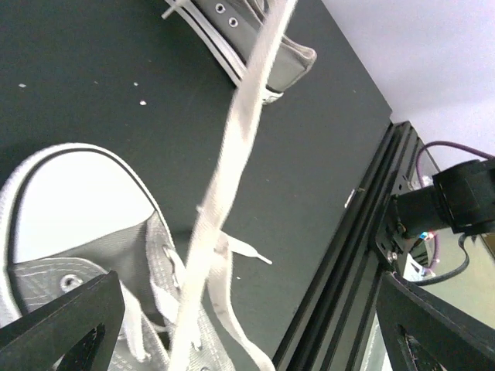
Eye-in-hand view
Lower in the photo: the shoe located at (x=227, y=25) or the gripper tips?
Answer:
the gripper tips
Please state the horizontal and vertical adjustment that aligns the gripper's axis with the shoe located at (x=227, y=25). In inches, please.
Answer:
left 1.0 in, up 3.4 in
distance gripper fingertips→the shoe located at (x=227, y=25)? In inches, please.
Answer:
10.9 in
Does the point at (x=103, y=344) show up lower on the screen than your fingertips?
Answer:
yes
